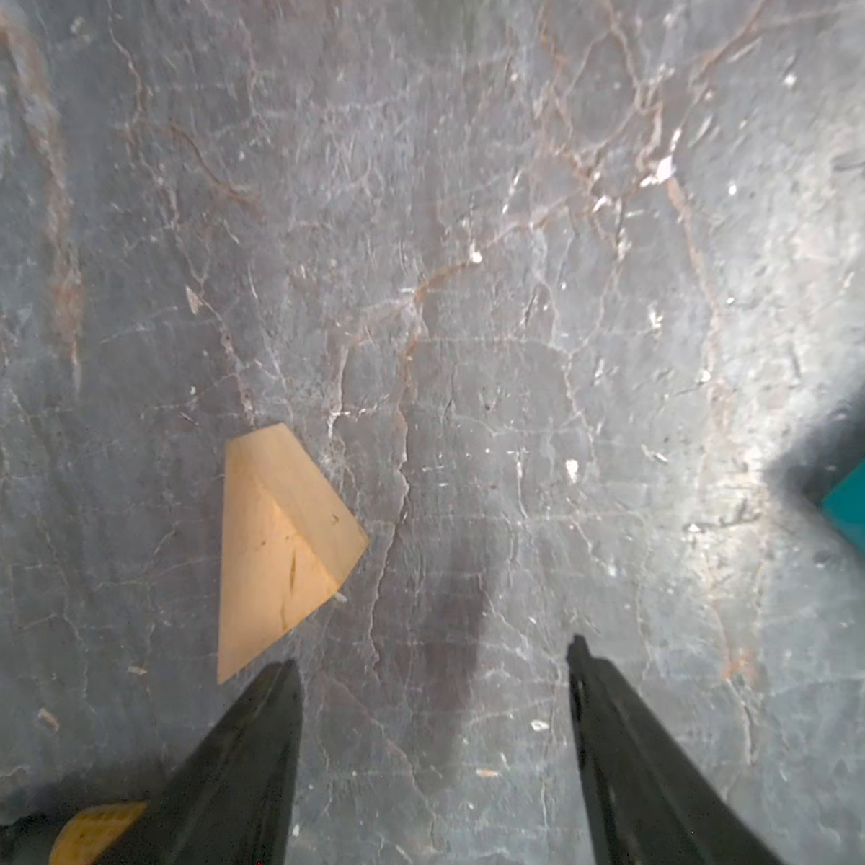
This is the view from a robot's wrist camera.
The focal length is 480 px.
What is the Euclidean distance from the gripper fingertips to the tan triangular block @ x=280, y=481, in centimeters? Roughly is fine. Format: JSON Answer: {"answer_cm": 7}
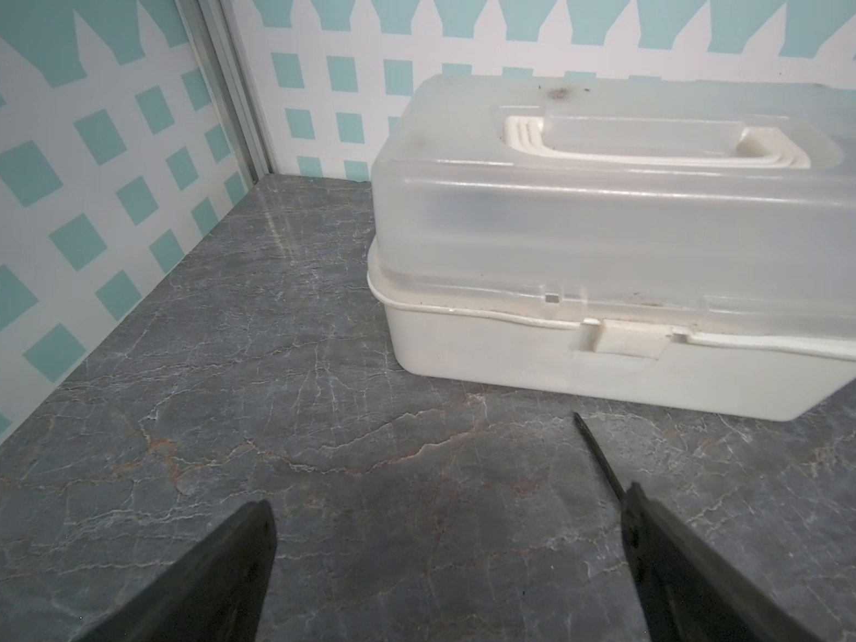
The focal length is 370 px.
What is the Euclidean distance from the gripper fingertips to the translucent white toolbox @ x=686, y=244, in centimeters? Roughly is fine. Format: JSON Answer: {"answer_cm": 14}
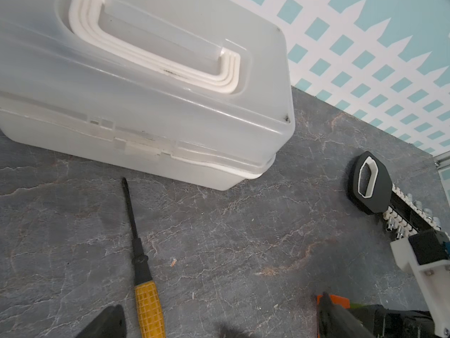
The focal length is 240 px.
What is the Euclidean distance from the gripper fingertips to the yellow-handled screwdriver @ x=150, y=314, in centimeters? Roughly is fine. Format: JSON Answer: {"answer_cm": 15}
